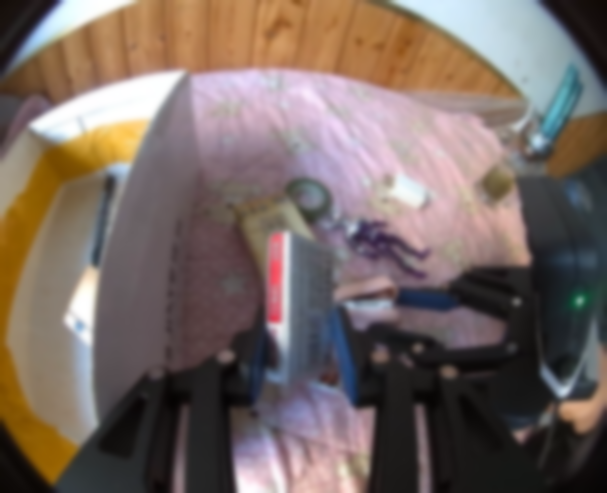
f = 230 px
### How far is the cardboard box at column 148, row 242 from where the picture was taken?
About 0.112 m.

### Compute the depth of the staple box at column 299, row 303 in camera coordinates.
About 0.101 m.

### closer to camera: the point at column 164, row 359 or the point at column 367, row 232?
The point at column 164, row 359.

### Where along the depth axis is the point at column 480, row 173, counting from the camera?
About 0.369 m.

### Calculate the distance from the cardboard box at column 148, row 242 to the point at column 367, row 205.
About 0.219 m.

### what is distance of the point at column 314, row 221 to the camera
About 0.231 m.

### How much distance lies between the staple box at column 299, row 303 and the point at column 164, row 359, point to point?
About 0.097 m.

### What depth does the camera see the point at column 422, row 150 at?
About 0.340 m.

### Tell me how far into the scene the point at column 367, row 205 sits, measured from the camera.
About 0.253 m.

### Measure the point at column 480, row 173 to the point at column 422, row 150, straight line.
About 0.175 m.

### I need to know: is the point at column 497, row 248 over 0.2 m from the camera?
Yes.

